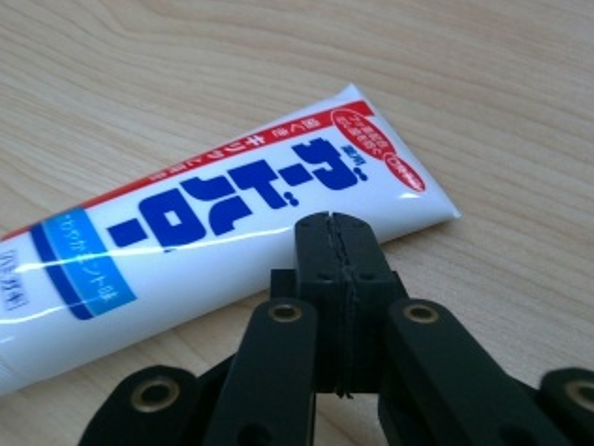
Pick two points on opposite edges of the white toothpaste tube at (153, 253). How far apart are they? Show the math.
Actual span ≈ 4.0 cm
Edges: (127, 186), (181, 323)
Span in pixels = √((181 - 127)² + (323 - 186)²) = 147 px
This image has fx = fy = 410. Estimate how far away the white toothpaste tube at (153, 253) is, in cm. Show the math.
Depth = focal length · actual span / span in pixels = 410 · 4.0 / 147 = 11.2 cm
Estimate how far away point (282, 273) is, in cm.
9.7
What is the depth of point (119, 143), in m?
0.155
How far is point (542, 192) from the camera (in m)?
0.136
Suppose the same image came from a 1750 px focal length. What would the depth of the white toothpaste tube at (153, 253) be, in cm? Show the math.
Depth = focal length · actual span / span in pixels = 1750 · 4.0 / 147 = 47.6 cm
